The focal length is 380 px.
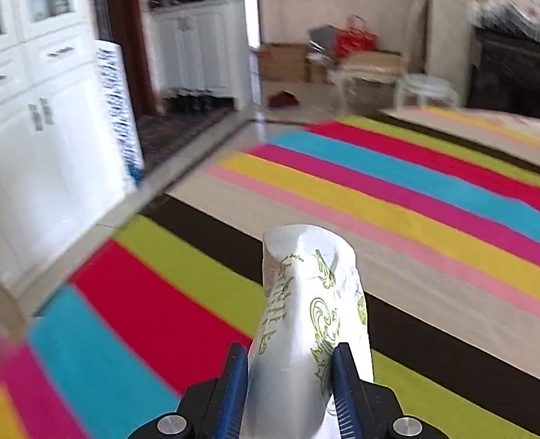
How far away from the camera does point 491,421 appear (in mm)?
180

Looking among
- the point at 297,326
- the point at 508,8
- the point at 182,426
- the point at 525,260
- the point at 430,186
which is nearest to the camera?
the point at 182,426

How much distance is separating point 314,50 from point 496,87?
2221 mm

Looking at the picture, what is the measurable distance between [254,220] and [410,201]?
169 mm

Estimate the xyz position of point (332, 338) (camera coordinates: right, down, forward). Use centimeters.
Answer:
(2.1, 3.9, 11.8)

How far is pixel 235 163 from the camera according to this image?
48.6cm

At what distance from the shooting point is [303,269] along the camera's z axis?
131 millimetres

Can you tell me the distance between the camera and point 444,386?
208 mm

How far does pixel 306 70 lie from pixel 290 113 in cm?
106.6

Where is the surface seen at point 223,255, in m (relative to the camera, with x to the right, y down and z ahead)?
(-0.042, 0.031, 0.334)

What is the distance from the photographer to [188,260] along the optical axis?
332mm

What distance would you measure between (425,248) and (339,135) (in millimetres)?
274

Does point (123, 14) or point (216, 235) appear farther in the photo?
point (123, 14)

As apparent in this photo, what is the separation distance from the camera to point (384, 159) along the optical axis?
0.47 meters

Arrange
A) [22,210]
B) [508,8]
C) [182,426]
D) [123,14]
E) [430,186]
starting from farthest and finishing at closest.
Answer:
1. [123,14]
2. [508,8]
3. [22,210]
4. [430,186]
5. [182,426]

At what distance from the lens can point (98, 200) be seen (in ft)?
6.07

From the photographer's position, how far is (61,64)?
1.42 meters

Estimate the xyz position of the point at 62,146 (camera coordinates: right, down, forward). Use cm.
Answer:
(-96.9, -36.3, 154.7)

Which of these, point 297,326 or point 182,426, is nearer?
point 182,426

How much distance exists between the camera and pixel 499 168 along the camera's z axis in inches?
17.70

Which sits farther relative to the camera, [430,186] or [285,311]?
[430,186]

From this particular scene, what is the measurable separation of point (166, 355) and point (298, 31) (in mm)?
4174

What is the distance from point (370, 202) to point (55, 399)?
1.135ft
